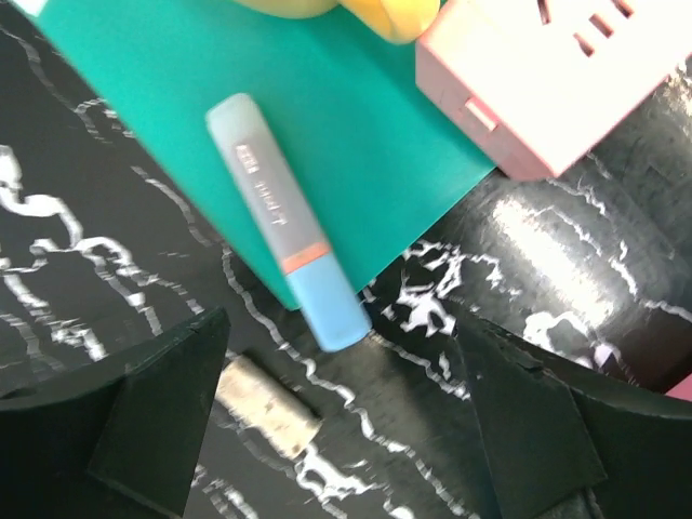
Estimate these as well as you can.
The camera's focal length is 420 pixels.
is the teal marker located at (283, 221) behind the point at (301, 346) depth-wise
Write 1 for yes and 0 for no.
0
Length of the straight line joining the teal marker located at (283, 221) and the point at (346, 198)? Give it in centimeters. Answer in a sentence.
The straight-line distance between the teal marker located at (283, 221) and the point at (346, 198) is 3.1 centimeters.
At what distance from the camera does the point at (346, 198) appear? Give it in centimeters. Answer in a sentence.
The distance from the camera to the point at (346, 198) is 19.0 centimeters.
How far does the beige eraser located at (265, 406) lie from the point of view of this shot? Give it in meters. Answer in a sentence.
The estimated depth of the beige eraser located at (265, 406) from the camera is 0.204 meters.
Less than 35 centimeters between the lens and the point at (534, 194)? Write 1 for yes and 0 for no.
1
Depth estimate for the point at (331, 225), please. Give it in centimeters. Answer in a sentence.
From the lens, the point at (331, 225) is about 19.3 centimeters away.
